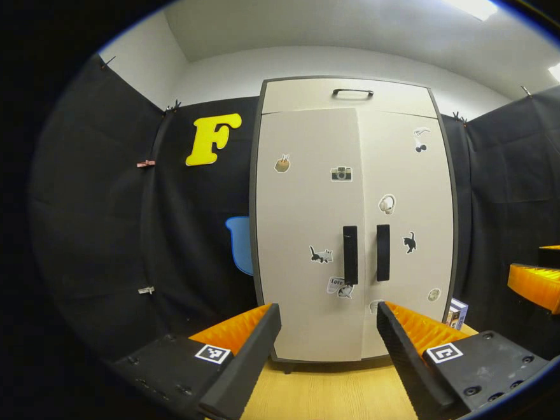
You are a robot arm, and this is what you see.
Figure out whether the shoe cabinet at pixel <354, 220> or the spot at <167, 268> is nearer the camera.
Answer:
the shoe cabinet at pixel <354, 220>
I want to know how far the spot at <306, 342> is from the camera.
Answer:
0.439 m
Estimate the distance from the camera to the spot at <340, 208>.
Answer:
0.424 m
is the spot at <286, 153> further away than 1 m from cam
True or false?
Answer:
false
Find the real distance, not the image one, between the spot at <340, 208> and the shoe cabinet at pixel <354, 220>.
Answer:
0.044 m
Which is farther away in this picture, the spot at <404, 158> or the spot at <218, 254>?
Answer:
the spot at <218, 254>
Measure the spot at <218, 254> to the spot at <286, 153>, straight line.
Answer:
0.685 m
